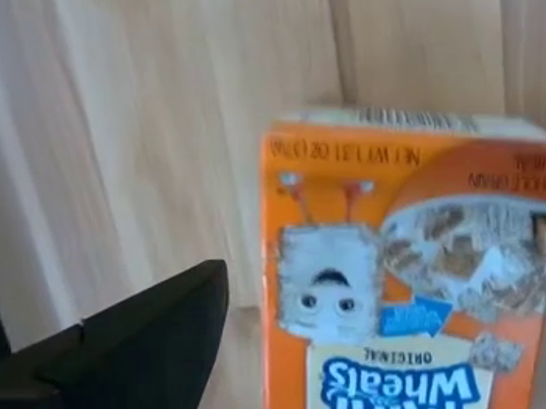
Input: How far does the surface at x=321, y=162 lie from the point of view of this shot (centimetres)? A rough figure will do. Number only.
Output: 12
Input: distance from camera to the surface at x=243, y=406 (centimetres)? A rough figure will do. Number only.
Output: 19
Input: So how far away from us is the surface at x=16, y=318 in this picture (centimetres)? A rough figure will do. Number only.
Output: 20
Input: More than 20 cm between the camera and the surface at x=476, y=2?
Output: no
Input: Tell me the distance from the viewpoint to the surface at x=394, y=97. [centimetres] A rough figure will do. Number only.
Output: 15
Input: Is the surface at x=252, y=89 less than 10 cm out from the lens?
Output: no
